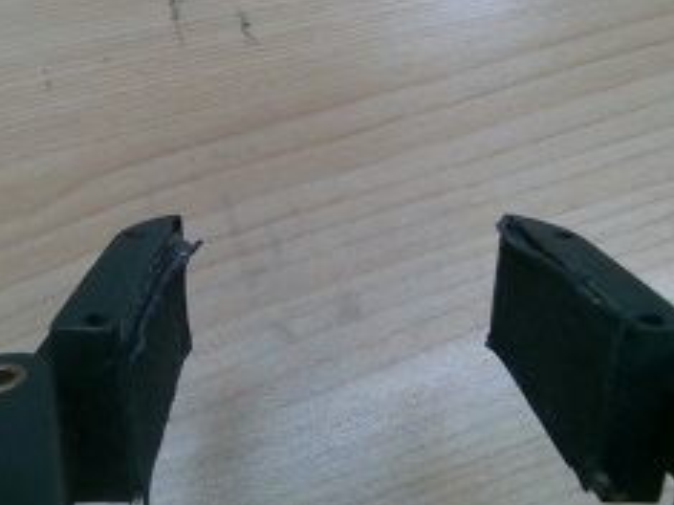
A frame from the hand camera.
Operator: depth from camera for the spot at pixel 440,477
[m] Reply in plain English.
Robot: The spot at pixel 440,477 sits 0.133 metres from the camera.
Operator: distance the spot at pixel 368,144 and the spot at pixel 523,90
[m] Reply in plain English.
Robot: The distance separating the spot at pixel 368,144 and the spot at pixel 523,90 is roughly 0.050 metres.
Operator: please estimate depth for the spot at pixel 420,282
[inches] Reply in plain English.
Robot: The depth of the spot at pixel 420,282 is 6.1 inches.
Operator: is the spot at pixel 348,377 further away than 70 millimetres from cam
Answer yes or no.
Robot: yes
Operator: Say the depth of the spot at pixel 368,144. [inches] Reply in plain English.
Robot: Along the camera's viewing axis, the spot at pixel 368,144 is 6.8 inches out.
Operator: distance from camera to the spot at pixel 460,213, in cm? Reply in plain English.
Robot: In camera coordinates, the spot at pixel 460,213 has a depth of 16.4 centimetres.
